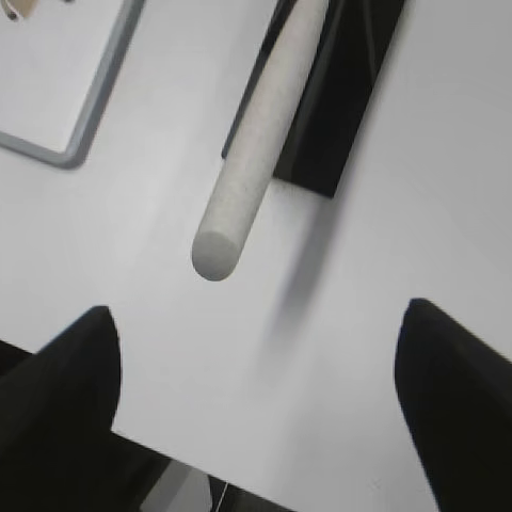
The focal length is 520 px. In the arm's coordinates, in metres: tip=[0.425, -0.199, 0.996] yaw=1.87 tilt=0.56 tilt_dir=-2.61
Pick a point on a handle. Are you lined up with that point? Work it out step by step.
Handle: pixel (256, 148)
Going straight down, the gripper lands at: (302, 314)
Offset right in the picture ≈ -0.009 m
Offset up in the picture ≈ 0.066 m
Picture right, in the arm's axes = (cos(yaw), sin(yaw)) = (cos(1.87), sin(1.87)) = (-0.295, 0.956)
Picture up, in the arm's axes = (-sin(yaw), cos(yaw)) = (-0.956, -0.295)
Move = offset right × picture right + offset up × picture up = -0.009 × (-0.295, 0.956) + 0.066 × (-0.956, -0.295) = (-0.060, -0.028) m
Goal = tip + move = (0.425, -0.199) + (-0.060, -0.028) = (0.365, -0.227) m
Distance to move = √((-0.060)² + (-0.028)²) = 0.066 m
Lined up (within 0.02 m)? 0.066 ≥ 0.02, so no
